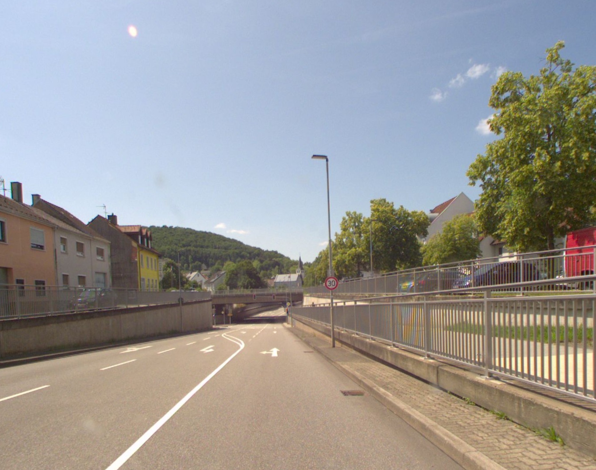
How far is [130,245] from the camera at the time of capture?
185ft

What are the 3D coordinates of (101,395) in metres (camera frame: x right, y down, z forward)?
(-3.95, 3.16, 8.07)

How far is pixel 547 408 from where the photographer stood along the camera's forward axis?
4.31 m

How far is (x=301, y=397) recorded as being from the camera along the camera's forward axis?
7.61m

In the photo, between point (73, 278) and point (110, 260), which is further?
point (110, 260)

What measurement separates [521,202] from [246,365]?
12199 mm

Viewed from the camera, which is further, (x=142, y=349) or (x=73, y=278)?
(x=73, y=278)

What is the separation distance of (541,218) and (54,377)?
19255 millimetres

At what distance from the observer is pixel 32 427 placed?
5627 mm

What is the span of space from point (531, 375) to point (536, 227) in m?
15.0

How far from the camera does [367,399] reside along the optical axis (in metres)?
7.44

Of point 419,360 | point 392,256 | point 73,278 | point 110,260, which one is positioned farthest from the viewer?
point 110,260

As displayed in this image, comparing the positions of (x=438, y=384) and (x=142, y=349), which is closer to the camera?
(x=438, y=384)

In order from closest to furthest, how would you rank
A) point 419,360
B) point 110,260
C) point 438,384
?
1. point 438,384
2. point 419,360
3. point 110,260

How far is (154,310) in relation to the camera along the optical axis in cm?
3374

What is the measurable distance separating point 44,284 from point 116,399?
28.0 meters

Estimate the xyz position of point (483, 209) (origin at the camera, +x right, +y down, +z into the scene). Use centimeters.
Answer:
(848, -104, 2037)

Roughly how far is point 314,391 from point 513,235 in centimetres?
1321

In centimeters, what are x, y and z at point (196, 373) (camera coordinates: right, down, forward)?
(-274, 369, 1103)

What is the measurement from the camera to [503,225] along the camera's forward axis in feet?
59.1

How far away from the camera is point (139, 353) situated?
1835cm

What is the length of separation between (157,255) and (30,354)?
53327 mm

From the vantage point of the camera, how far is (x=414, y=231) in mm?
32482
